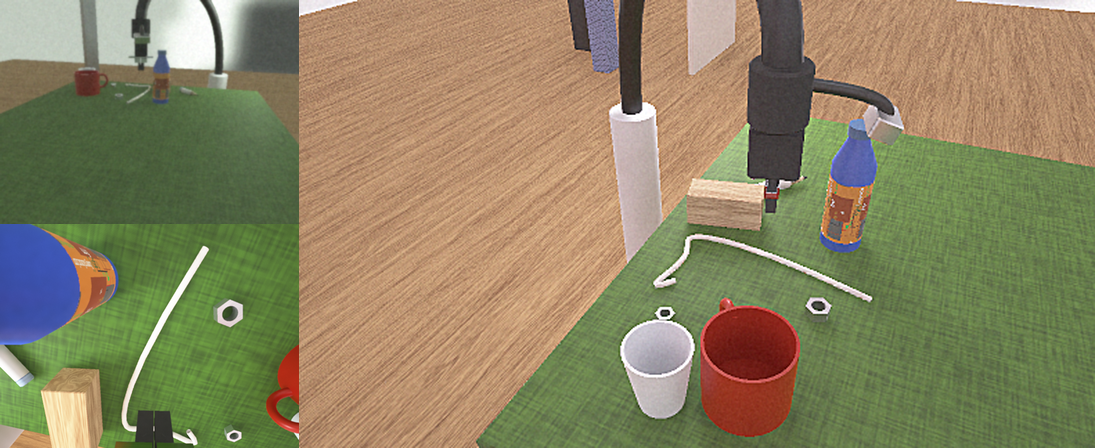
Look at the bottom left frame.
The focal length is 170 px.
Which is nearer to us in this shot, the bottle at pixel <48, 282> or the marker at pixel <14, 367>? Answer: the bottle
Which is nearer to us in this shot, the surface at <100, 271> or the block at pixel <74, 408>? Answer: the surface at <100, 271>
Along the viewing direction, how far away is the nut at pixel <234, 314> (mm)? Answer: 188 millimetres
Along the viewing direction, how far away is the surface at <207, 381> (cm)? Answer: 22.5 centimetres
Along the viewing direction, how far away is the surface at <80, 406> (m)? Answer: 0.183 metres
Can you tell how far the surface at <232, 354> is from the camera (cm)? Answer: 21.2 centimetres
